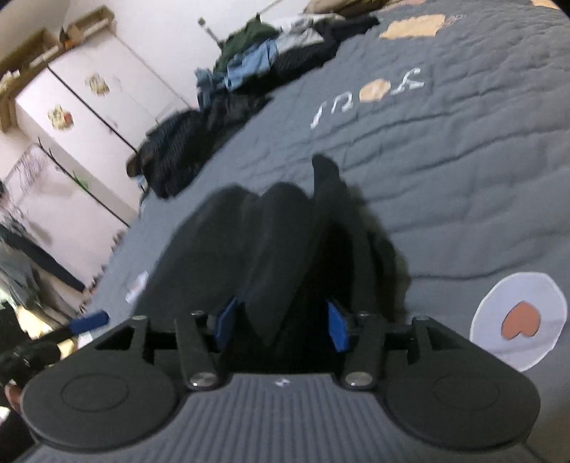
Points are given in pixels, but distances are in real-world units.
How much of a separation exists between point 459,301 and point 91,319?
34.0cm

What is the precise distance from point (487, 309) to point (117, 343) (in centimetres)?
19.2

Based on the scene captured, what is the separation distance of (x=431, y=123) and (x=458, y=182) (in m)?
0.104

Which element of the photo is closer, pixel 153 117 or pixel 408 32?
pixel 408 32

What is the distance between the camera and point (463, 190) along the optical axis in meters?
0.181

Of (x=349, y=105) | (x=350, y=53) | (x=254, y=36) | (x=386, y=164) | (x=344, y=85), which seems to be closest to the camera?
(x=386, y=164)

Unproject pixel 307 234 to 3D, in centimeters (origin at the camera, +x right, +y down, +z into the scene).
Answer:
(1.6, -0.2, 15.5)

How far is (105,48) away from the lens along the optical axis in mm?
1573

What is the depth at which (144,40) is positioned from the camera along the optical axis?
1674mm

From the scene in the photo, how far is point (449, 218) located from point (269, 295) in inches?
5.99

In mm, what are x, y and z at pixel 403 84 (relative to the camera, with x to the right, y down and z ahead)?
(185, -233, 321)

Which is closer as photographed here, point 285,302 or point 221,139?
point 285,302

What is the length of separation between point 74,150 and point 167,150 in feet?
5.422

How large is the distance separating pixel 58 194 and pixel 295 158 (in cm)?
241.4

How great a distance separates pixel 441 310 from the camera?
0.482 ft

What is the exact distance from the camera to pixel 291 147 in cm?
41.0

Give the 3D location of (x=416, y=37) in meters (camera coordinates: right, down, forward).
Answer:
(0.315, -0.469, 0.421)

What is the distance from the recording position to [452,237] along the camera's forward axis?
0.554 feet

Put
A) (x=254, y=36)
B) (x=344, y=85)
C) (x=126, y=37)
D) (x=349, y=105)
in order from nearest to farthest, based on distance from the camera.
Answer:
(x=349, y=105) < (x=344, y=85) < (x=254, y=36) < (x=126, y=37)

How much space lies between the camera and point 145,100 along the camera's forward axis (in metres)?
1.957

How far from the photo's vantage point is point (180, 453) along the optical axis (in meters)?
0.034

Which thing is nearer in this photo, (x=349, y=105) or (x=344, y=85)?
(x=349, y=105)

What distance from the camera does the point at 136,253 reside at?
60.7 cm
